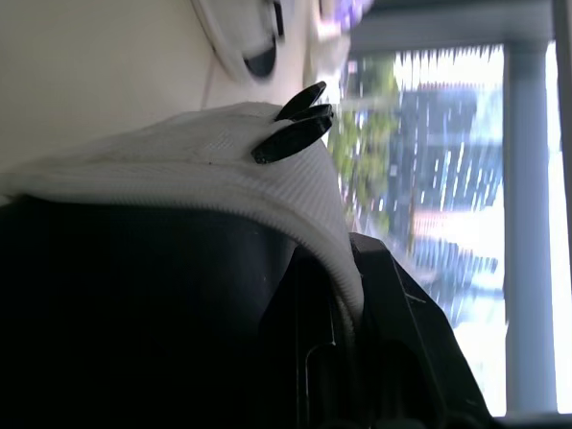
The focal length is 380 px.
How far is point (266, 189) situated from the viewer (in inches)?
2.60

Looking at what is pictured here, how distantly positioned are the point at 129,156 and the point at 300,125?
0.04 m

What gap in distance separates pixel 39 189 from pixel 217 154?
0.119 ft

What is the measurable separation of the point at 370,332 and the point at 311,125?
0.04m

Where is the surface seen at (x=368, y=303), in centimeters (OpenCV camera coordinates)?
(1.3, 1.5, 6.1)

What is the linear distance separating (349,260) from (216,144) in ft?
0.12

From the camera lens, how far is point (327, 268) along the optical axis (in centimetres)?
6.4

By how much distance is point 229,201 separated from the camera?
0.06 metres

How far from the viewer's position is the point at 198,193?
65 mm

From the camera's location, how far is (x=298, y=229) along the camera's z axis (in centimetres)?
6.4

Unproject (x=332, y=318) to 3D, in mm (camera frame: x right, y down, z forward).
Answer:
(8, 17, 61)

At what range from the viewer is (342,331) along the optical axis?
6.0 cm

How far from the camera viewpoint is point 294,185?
2.73 inches

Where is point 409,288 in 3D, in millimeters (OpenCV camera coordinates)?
(21, 13, 63)

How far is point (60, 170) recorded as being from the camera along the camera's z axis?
3.00 inches

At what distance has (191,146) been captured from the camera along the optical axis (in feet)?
0.26
